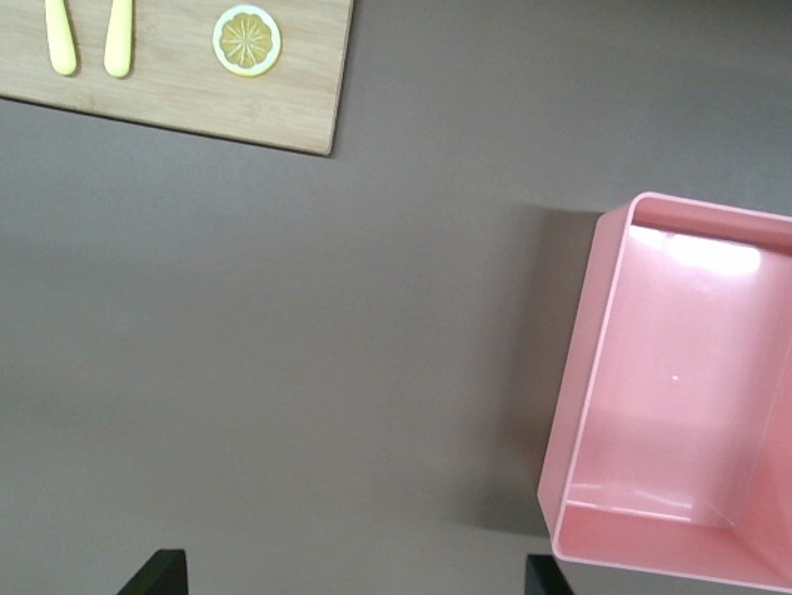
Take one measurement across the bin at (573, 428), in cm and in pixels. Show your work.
Actual size ≈ 32.4 cm
Opposite edges: (681, 575), (745, 211)
Size in pixels = √((745 − 681)² + (575 − 211)²) = 370 px
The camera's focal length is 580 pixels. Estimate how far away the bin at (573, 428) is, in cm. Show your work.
Distance from the camera = focal length × actual size / size in pixels = 580 × 32.4 / 370 = 50.8 cm
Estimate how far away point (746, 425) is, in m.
0.59
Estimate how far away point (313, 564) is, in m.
0.62
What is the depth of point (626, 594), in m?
0.63
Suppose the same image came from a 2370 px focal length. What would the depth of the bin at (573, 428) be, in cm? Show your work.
Distance from the camera = focal length × actual size / size in pixels = 2370 × 32.4 / 370 = 207.5 cm
